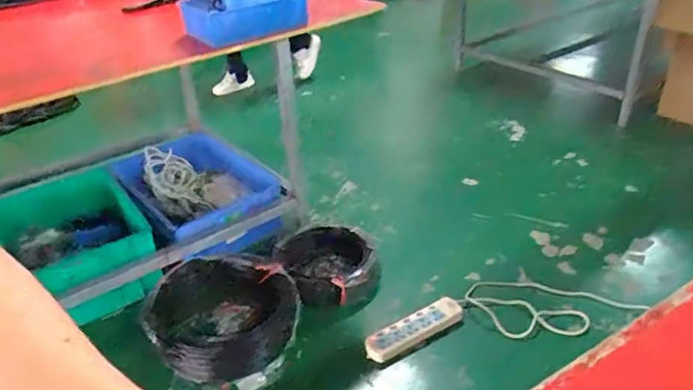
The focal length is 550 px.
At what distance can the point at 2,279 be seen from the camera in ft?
0.978

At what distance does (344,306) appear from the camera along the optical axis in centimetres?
160.5

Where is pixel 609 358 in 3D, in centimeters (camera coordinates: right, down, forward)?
(21.6, 13.4, 45.4)

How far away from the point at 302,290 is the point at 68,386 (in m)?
1.346

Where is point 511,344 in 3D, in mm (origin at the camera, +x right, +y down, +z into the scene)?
(415, 376, 1385)

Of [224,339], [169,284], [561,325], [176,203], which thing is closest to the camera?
[561,325]

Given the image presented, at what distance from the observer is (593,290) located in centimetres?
153.3

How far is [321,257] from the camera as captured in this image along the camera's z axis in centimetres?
167.6

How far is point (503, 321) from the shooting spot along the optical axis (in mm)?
1456

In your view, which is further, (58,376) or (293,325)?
(293,325)

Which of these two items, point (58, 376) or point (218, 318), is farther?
point (218, 318)

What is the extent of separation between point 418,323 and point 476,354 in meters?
0.167

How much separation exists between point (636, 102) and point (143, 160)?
1913 mm

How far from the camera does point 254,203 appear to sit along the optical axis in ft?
6.406

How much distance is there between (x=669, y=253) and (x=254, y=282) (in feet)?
3.920

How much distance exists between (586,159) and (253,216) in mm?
1209

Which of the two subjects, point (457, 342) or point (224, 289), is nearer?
point (457, 342)

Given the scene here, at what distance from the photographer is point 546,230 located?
1.688 meters

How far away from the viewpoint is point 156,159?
212.8 centimetres

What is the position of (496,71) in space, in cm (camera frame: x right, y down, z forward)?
(64.8, -53.8, 240.4)

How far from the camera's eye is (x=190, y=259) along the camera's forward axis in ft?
5.697

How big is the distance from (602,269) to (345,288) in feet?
2.376

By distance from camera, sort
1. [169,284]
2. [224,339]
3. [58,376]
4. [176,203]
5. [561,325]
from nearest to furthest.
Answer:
[58,376] → [561,325] → [224,339] → [169,284] → [176,203]
